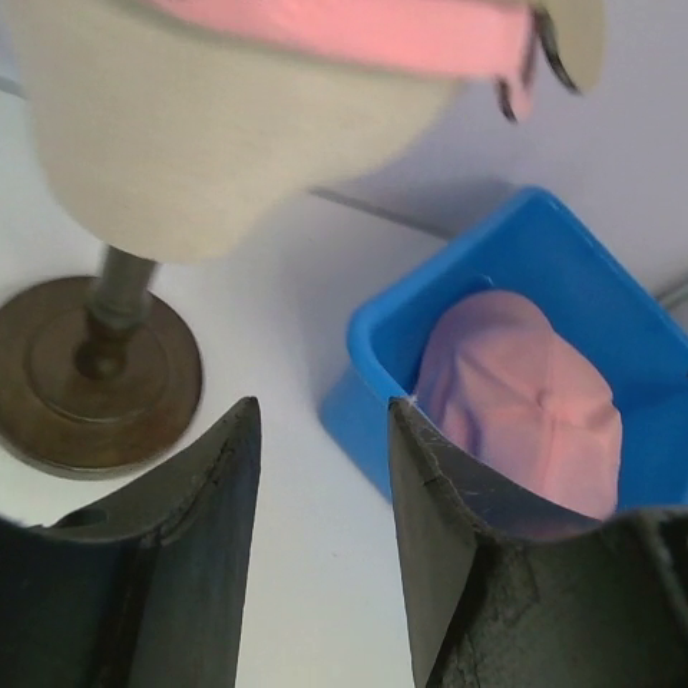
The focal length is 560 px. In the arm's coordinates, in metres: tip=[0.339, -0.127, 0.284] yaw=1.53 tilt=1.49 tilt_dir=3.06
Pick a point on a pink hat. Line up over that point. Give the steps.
Pink hat: at (509, 393)
Spot straight below the gripper: (127, 595)
Error right in the image ≈ 0.235 m
Error up in the image ≈ 0.143 m
Image right, in the arm's axes = (cos(yaw), sin(yaw)) = (cos(1.53), sin(1.53)) = (0.041, 0.999)
Image up, in the arm's axes = (-sin(yaw), cos(yaw)) = (-0.999, 0.041)
Move = error right × image right + error up × image up = 0.235 × (0.041, 0.999) + 0.143 × (-0.999, 0.041) = (-0.133, 0.241) m
Goal = tip + move = (0.339, -0.127) + (-0.133, 0.241) = (0.206, 0.114) m
Distance to move = √((-0.133)² + 0.241²) = 0.275 m
Lined up to begin with (within 0.02 m)? 0.275 ≥ 0.02, so no
